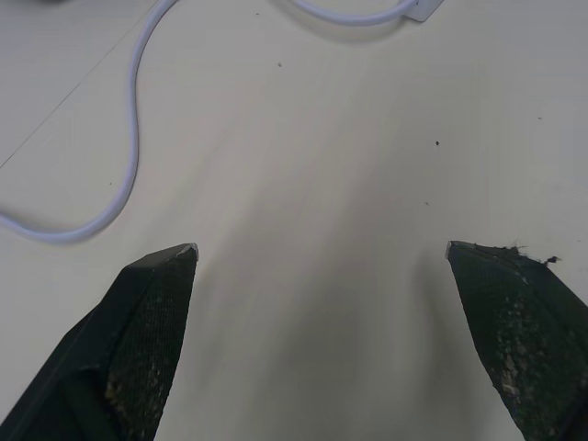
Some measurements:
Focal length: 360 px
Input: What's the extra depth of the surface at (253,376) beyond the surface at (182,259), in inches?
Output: 1.1 in
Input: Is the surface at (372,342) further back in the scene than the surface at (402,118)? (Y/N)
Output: N
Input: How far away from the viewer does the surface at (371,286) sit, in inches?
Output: 5.0 in
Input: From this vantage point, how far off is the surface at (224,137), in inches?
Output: 6.5 in
